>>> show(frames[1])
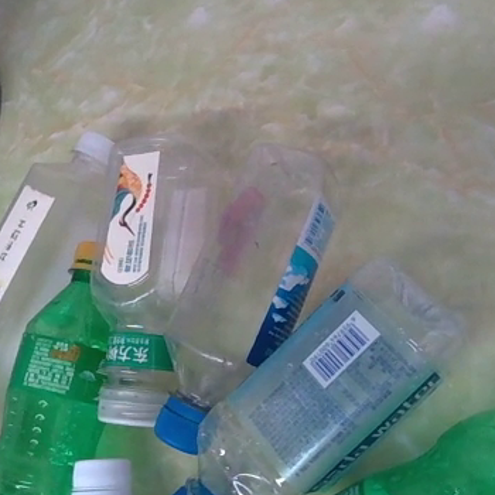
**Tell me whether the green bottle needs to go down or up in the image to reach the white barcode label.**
Up

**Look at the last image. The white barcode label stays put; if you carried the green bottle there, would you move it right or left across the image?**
Right

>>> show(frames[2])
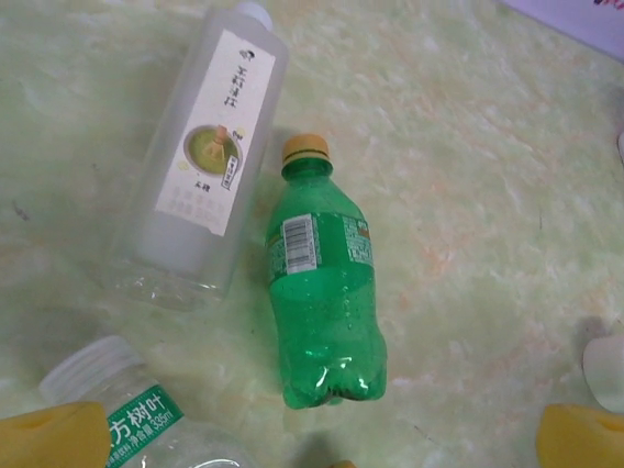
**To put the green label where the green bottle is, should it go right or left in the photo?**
Right

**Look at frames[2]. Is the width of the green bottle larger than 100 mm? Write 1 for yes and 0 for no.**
0

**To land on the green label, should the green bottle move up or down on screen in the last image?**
Down

